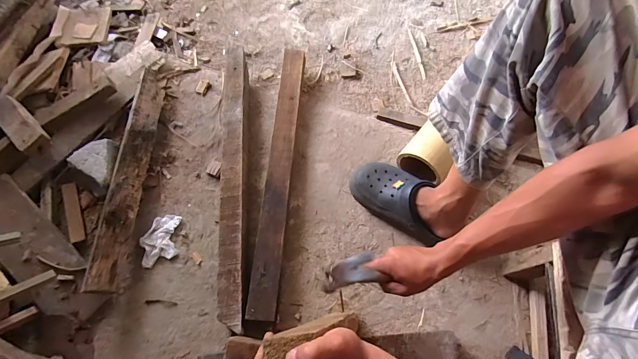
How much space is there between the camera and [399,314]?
0.696m

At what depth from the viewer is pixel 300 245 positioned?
0.762m

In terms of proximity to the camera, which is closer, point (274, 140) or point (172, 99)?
point (274, 140)

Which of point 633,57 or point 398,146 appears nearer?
point 633,57

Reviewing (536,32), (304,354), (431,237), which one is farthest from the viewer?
(431,237)

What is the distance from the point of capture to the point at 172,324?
729 mm

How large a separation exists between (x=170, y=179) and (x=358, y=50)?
659mm

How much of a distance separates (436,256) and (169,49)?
0.999m

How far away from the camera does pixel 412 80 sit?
958 millimetres

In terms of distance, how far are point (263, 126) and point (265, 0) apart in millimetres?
531

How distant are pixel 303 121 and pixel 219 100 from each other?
25.7 centimetres

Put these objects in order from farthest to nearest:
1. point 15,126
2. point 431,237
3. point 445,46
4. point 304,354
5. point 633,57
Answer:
point 445,46 > point 15,126 > point 431,237 > point 633,57 > point 304,354

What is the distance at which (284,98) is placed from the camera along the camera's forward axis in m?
0.879

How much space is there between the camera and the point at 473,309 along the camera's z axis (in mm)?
685

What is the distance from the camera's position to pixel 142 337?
72.0 cm

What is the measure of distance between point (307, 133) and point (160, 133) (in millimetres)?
415

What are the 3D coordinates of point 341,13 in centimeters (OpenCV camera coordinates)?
(7.4, -55.1, 110.1)

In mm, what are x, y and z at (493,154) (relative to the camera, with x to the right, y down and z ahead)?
(278, -39, 526)

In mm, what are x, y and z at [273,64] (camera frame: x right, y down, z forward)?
(-141, -353, 1017)

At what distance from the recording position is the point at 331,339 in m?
0.310

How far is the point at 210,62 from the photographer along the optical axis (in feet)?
3.378

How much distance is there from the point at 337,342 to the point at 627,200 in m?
0.329

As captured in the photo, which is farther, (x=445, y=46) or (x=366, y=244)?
(x=445, y=46)
